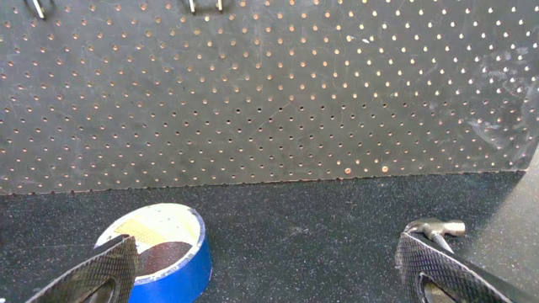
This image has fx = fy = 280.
Prompt: how far r the fingers from the tape roll
Report lengths in mm. A rough figure will do.
Response: 219 millimeters.

Prompt: How much left-right adjustment before the fingers are lined up with the hammer? Report lengths in mm. A rough figure will do.
Response: 169 millimeters to the right.

Prompt: If the hand keeps moving straight where it points, how far until the fingertips are level with the hammer? Report lengths in mm. A rough figure will do.
Response: 145 millimeters.

